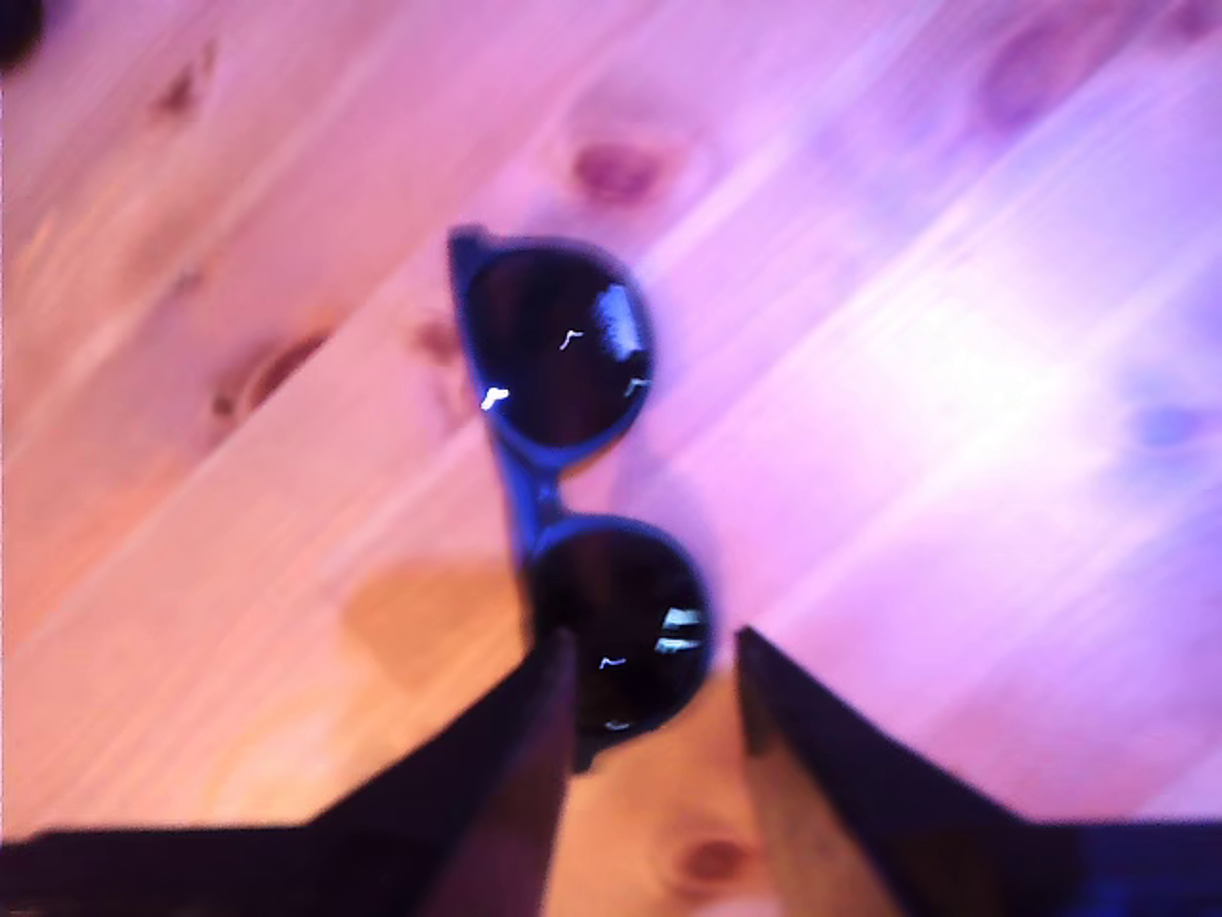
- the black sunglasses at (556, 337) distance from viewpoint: 216 mm.
